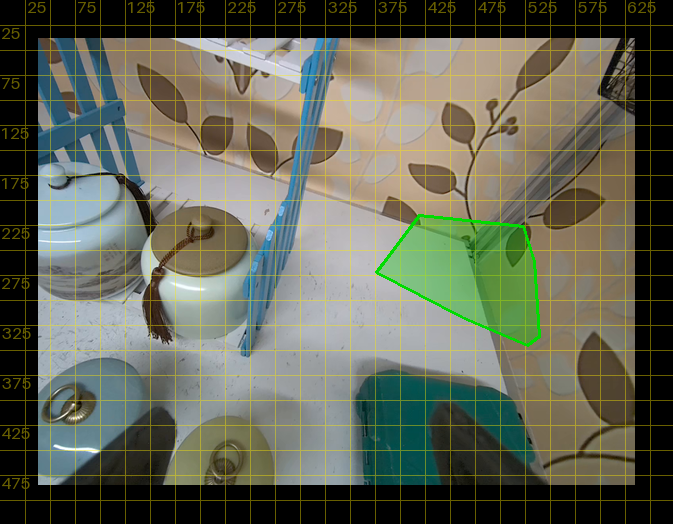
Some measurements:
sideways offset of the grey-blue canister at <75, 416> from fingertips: left: 6.5 in
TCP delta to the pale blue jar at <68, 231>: left: 8.8 in, up: 0.2 in, forward: 7.1 in
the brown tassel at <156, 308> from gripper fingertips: 9.1 in
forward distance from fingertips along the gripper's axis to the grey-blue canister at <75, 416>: 2.6 in
